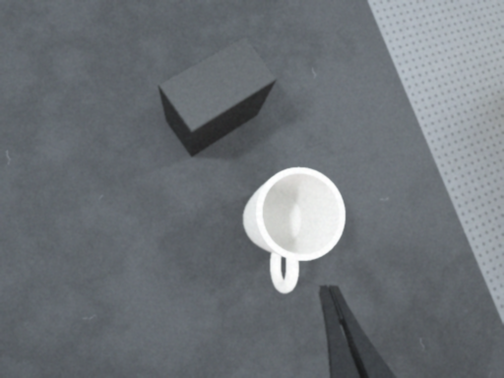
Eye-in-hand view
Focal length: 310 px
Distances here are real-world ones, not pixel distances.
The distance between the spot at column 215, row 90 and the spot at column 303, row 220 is 0.168 m.
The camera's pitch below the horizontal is 76°.
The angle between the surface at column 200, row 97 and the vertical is 90°.
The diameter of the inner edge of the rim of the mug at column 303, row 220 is 0.069 m.
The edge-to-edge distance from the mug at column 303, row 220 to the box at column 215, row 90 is 0.070 m.
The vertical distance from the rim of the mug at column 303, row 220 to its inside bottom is 0.088 m.
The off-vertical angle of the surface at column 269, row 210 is 90°.
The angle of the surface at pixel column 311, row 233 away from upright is 3°.
